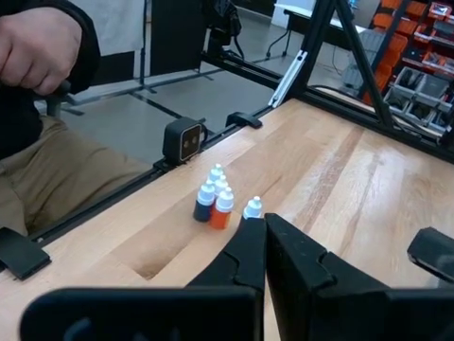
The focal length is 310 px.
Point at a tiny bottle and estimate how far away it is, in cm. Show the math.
Position in the image: (225, 202)
Edge pixels: (216, 229), (229, 187)
Apparent size = √((229 − 216)² + (229 − 187)²) = 44 px
Real size ≈ 4.8 cm
Depth = focal length × real size / apparent size = 310 × 4.8 / 44 = 33.8 cm
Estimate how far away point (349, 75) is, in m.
2.631
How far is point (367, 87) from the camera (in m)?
0.663
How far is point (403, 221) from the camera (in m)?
0.420
